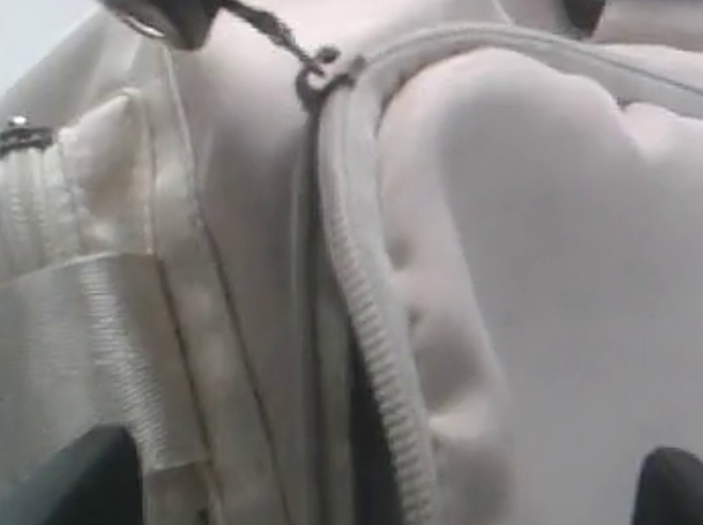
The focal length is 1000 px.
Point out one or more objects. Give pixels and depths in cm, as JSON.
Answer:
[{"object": "top zip", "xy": [388, 375], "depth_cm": 13.3}]

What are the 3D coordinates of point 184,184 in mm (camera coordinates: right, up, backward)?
(-30, 14, -180)

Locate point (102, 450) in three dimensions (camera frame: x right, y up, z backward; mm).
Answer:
(-26, -20, -108)

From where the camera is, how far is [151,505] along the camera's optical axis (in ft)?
0.533

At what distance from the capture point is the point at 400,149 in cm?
14.8

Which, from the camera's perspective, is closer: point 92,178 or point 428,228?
point 428,228

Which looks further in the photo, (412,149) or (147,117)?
(147,117)

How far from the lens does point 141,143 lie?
0.605 feet

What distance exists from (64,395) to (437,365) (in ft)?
0.213

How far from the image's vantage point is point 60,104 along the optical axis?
0.665 feet

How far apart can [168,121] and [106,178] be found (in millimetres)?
15

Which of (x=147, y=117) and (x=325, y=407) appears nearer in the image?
(x=325, y=407)

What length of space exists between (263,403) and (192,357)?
0.015 metres

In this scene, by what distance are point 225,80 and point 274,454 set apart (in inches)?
2.56

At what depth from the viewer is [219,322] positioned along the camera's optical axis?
0.172 metres

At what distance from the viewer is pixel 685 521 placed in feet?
0.331

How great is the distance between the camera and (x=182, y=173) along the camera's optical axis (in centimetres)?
18.0

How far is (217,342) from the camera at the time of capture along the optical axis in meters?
0.171
